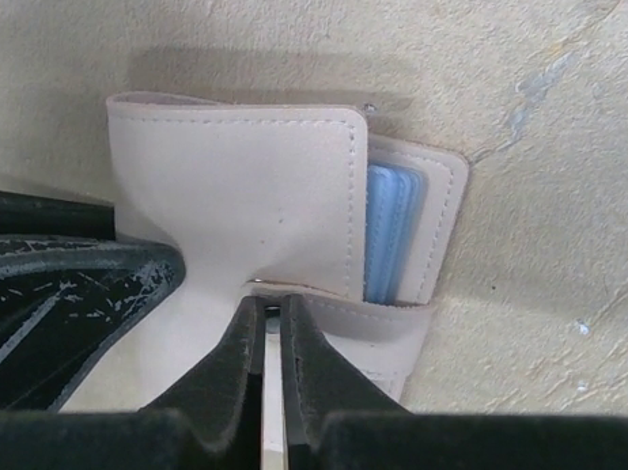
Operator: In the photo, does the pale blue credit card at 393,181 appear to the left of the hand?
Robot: nope
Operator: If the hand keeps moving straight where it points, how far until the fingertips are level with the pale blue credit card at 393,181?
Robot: 1.9cm
